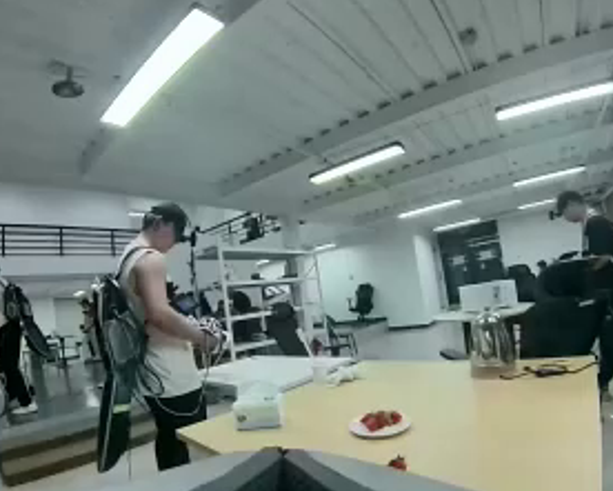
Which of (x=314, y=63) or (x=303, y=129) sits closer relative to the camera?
(x=314, y=63)

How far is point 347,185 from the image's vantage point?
5226 millimetres

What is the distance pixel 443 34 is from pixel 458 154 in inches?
99.91

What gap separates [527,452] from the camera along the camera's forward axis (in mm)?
487

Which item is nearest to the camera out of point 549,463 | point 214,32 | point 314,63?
point 549,463

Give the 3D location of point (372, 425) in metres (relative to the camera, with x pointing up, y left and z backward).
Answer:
(-0.423, -0.160, -0.720)

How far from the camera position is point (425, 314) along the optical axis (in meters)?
5.001

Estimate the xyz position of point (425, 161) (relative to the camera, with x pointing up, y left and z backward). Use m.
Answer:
(1.270, -1.760, -4.865)

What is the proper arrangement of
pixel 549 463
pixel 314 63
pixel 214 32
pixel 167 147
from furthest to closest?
pixel 167 147
pixel 314 63
pixel 214 32
pixel 549 463

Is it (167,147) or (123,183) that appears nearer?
(167,147)

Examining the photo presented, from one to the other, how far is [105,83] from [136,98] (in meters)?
0.569

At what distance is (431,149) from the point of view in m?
4.532

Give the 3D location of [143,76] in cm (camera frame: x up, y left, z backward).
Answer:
(101.0, 93.6, -176.4)

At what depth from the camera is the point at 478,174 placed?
5073 mm

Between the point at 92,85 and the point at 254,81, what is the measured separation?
1.264 metres

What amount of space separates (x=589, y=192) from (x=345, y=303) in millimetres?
4345

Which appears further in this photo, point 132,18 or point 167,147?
point 167,147

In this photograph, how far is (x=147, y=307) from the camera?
1.282 metres

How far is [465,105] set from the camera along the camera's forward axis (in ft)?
11.091

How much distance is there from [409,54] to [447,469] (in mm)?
2882

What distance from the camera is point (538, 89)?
10.042 ft

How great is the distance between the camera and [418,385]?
103.7cm

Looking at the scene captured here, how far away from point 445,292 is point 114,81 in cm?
532.0
